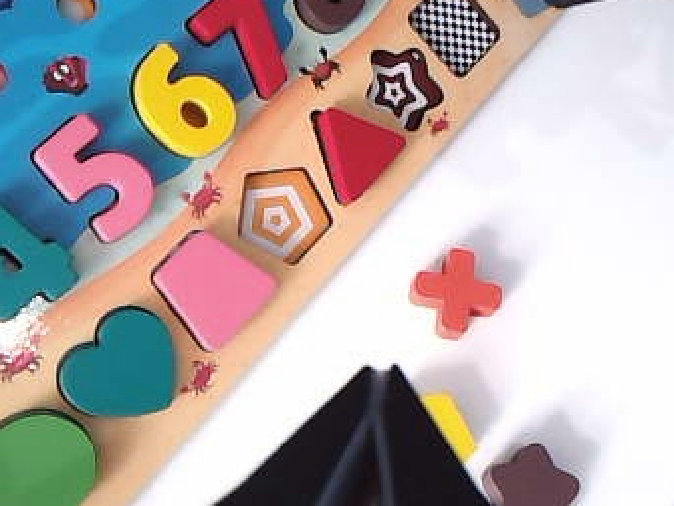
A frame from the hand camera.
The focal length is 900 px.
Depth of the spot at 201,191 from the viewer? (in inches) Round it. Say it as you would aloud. twelve inches
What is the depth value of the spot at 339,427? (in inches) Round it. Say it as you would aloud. four inches
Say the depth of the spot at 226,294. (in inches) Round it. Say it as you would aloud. twelve inches
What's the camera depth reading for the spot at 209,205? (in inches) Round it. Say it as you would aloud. twelve inches
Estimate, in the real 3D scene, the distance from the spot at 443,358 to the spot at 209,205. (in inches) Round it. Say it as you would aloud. four inches
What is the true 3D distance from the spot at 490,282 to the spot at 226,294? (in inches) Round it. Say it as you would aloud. four inches
